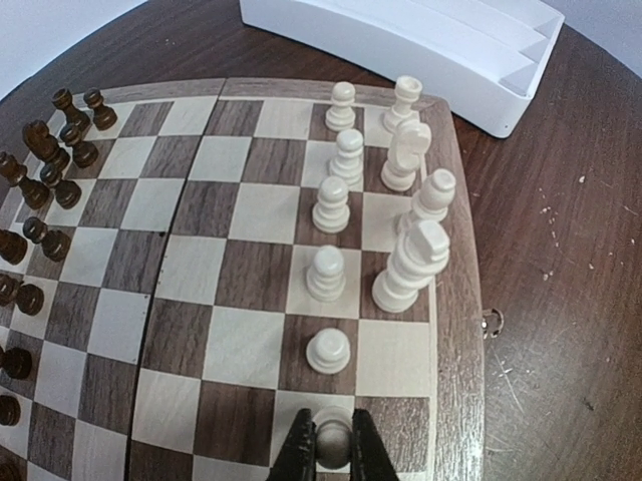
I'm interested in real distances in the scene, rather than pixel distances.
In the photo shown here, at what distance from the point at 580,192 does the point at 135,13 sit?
0.501m

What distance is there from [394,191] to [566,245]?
12.5cm

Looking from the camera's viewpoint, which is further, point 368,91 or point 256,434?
point 368,91

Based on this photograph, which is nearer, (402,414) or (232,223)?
(402,414)

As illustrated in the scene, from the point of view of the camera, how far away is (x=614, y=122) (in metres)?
0.250

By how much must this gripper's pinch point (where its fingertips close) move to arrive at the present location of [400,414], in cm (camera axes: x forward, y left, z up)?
(2.5, -2.6, -1.0)

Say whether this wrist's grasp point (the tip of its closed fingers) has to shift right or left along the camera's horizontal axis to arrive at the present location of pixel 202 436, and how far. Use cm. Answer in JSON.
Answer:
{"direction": "left", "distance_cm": 5.0}

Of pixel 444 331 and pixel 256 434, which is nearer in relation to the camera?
pixel 256 434

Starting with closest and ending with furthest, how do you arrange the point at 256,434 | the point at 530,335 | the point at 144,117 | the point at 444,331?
the point at 256,434 → the point at 444,331 → the point at 530,335 → the point at 144,117

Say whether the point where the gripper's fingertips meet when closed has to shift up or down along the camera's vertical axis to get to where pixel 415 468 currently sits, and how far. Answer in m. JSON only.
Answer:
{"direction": "down", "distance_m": 0.031}

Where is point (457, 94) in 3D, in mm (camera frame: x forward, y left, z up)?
(207, -89, 109)

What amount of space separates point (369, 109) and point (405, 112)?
0.086 feet

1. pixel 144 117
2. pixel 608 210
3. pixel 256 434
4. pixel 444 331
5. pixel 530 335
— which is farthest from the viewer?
pixel 608 210

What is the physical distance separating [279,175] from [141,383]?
0.371 feet

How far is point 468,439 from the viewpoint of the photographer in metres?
0.114

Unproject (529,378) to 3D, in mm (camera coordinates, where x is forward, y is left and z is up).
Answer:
(147, -103, -66)

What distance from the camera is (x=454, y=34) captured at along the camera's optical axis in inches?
9.63

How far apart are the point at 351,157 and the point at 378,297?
2.41 inches

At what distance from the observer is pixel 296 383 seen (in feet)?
0.397

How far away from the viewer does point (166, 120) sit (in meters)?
0.175

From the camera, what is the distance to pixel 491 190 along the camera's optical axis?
0.641 ft

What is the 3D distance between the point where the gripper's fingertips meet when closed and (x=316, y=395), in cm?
2.7

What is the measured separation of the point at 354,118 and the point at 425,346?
121mm

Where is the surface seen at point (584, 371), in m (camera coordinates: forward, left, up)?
(0.148, -0.146, -0.069)

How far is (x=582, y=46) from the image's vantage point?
1.069 feet

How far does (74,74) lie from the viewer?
24.2cm

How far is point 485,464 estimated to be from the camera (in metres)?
0.128
